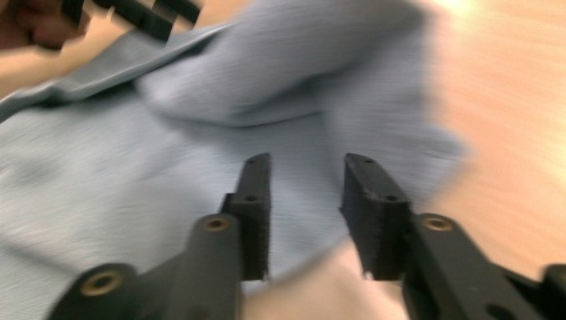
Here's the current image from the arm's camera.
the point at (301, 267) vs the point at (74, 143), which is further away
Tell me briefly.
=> The point at (74, 143) lies farther out.
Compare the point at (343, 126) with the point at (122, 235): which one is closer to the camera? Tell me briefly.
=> That would be the point at (122, 235).
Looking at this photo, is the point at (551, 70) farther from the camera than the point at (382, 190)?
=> Yes.
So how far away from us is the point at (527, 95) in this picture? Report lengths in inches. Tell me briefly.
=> Somewhere near 7.7 inches.
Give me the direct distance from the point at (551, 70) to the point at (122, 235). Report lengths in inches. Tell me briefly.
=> roughly 12.1 inches
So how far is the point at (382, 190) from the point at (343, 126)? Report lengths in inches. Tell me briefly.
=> It comes to 5.1 inches.
